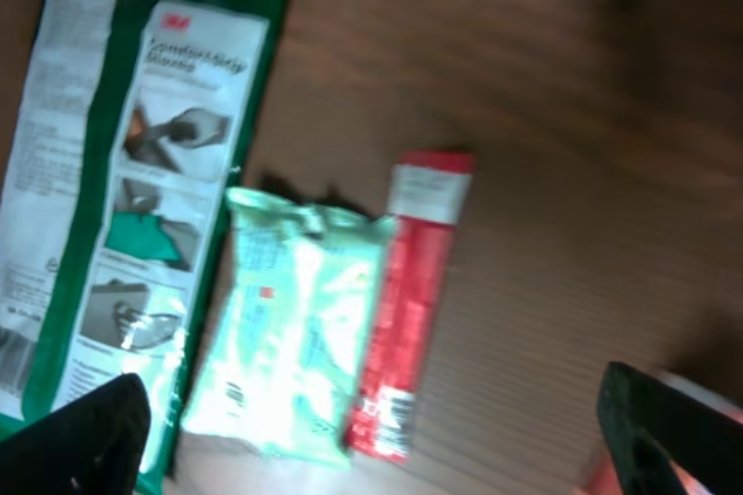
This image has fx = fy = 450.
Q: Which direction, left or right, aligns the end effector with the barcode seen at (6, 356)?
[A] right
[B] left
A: [B]
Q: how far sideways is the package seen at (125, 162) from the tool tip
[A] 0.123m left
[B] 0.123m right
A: [A]
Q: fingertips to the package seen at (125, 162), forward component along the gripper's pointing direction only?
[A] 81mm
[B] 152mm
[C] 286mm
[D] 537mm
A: [B]
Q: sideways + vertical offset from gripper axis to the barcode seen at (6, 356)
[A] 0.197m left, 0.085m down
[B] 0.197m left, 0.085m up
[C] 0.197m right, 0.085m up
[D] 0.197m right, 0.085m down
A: [A]
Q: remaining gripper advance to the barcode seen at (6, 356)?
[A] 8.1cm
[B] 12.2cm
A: [B]
